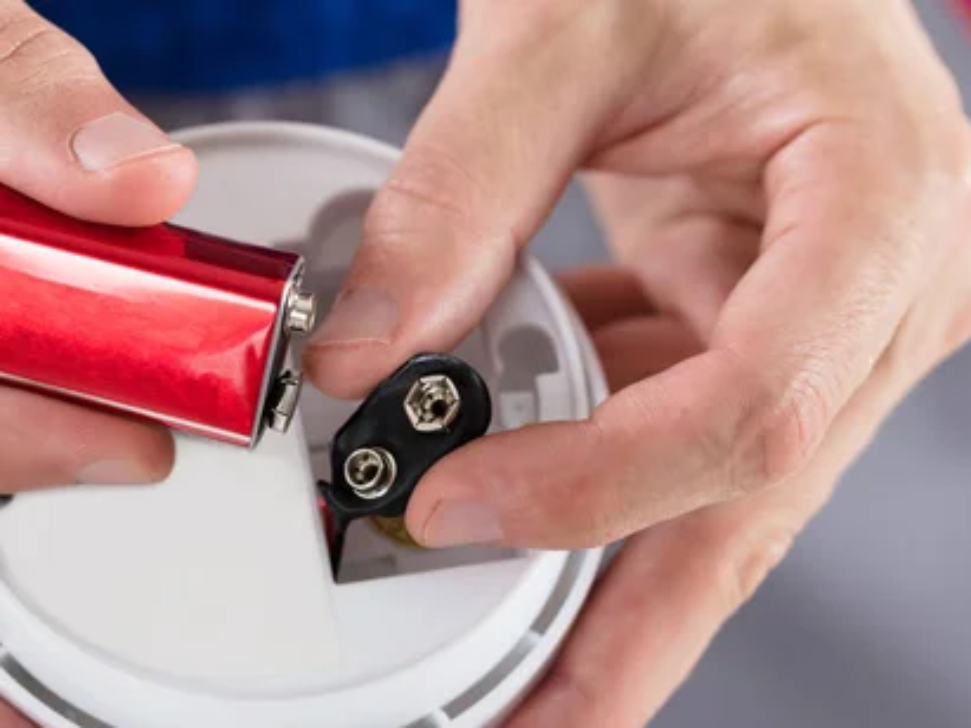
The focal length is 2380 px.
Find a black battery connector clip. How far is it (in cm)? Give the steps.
Pixel: (400, 440)
Edges: (327, 533), (468, 365)
Span in the image = sqrt((468 - 327)**2 + (533 - 365)**2) = 219 px
Real span ~ 2.9 cm
Depth = focal length * real span / span in the image = 2380 * 2.9 / 219 = 31.5 cm
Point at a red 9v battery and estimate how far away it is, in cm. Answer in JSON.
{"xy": [124, 315], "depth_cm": 29.7}
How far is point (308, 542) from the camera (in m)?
0.32
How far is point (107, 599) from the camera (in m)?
0.32
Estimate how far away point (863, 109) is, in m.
0.34
